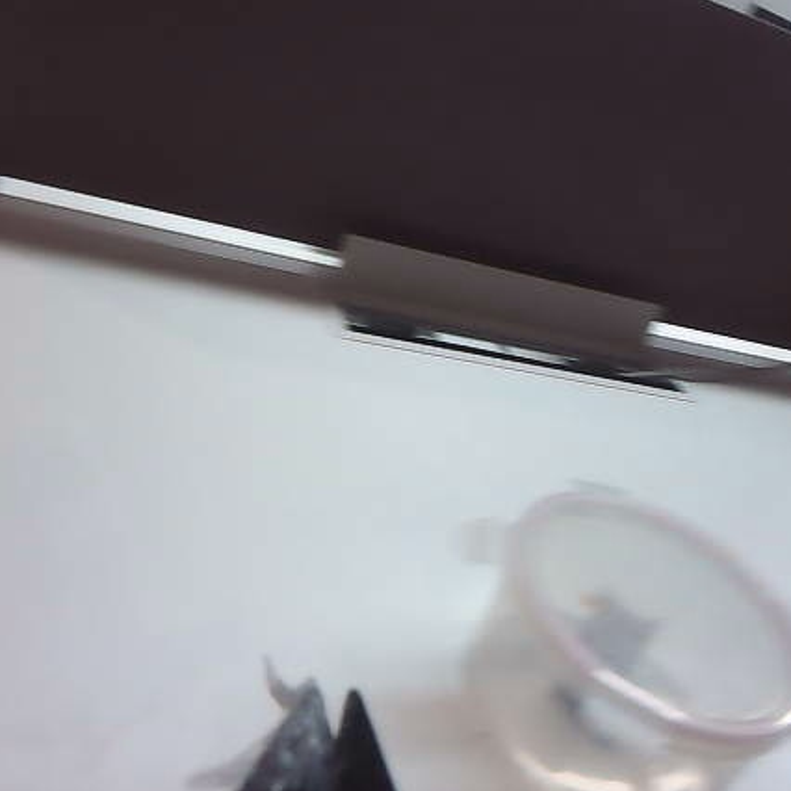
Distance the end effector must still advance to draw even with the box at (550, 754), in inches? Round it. 8 in
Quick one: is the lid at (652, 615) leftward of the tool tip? no
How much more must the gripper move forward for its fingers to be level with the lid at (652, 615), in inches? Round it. 10 in
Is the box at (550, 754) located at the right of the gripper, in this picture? yes
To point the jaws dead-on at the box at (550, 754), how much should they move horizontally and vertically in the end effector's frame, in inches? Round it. 3 in right, then 11 in down
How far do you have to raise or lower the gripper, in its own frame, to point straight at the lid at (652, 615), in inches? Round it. 9 in down
